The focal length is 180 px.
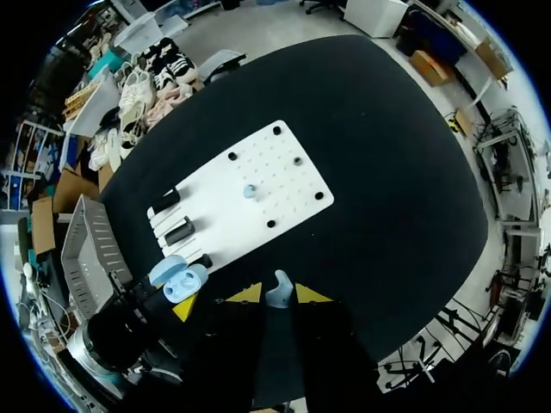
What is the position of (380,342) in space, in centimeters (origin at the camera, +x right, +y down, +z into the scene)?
(20.7, 26.1, 26.3)

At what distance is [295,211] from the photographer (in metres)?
0.266

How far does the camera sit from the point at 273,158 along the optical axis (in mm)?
268

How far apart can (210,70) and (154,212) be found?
1425mm

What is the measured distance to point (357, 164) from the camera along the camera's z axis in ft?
0.881

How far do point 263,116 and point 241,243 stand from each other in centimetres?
21.4

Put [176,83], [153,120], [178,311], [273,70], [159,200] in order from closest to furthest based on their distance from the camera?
[178,311]
[159,200]
[273,70]
[153,120]
[176,83]

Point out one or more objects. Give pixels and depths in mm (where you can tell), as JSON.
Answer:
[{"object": "light blue earbud", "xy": [279, 291]}, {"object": "board", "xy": [215, 207], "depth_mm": 272}]

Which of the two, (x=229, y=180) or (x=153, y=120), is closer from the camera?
(x=229, y=180)

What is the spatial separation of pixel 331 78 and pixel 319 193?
9.54 inches

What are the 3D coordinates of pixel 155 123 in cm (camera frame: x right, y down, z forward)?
(-43.9, -32.9, 47.2)

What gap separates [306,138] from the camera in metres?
0.273

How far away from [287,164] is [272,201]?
0.200 ft

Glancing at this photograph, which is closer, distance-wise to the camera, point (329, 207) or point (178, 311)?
point (178, 311)

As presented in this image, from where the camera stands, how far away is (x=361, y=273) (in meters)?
0.268

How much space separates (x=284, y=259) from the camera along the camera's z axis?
274 millimetres

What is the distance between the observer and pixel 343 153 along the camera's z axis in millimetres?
270

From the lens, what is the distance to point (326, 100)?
0.892ft
